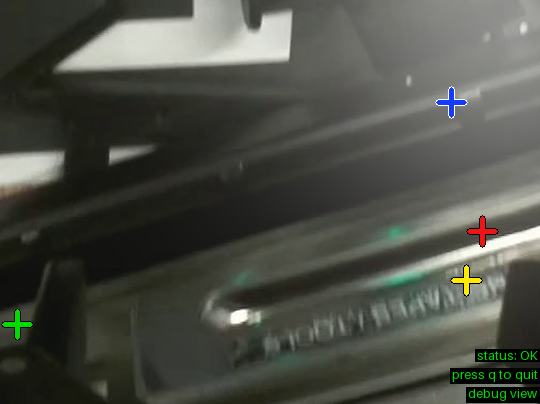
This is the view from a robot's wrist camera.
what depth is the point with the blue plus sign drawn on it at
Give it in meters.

0.324

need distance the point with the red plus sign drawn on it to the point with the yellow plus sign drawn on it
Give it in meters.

0.027

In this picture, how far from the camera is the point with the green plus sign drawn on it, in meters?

0.302

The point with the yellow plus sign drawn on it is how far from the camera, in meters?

0.260

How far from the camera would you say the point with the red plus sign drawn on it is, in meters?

0.280

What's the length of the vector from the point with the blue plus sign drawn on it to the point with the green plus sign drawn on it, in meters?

0.194

